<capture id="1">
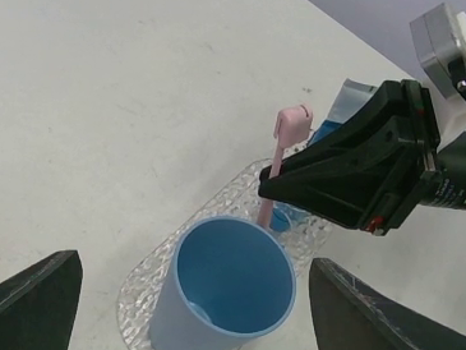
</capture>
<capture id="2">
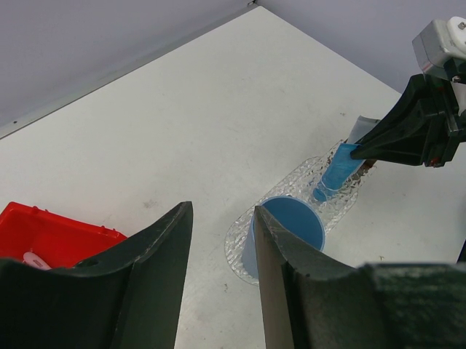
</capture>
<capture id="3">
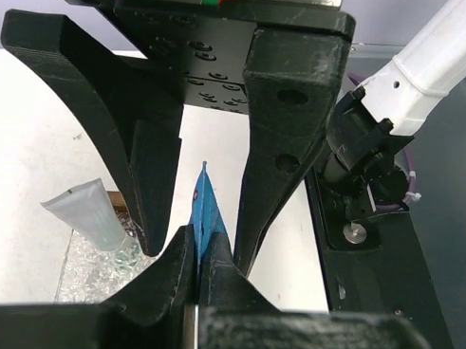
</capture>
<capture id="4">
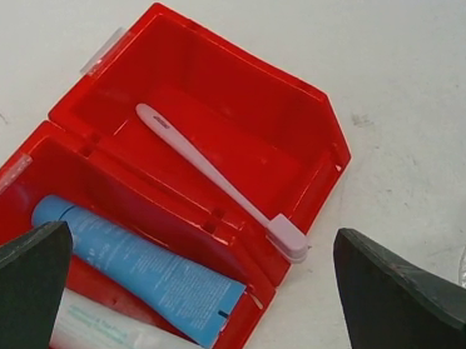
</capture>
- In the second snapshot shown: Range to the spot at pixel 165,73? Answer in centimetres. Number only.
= 60.5
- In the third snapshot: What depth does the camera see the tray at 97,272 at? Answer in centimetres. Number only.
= 41.8
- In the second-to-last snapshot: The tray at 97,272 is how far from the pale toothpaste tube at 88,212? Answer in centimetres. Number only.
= 14.5
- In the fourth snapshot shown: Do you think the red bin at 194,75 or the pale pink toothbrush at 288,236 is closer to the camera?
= pale pink toothbrush
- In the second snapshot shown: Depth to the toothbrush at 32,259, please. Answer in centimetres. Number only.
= 37.3
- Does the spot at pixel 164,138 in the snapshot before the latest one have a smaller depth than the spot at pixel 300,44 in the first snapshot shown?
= Yes
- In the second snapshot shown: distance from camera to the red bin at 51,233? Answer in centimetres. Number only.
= 38.4
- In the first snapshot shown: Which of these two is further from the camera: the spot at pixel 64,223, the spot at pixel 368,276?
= spot at pixel 368,276
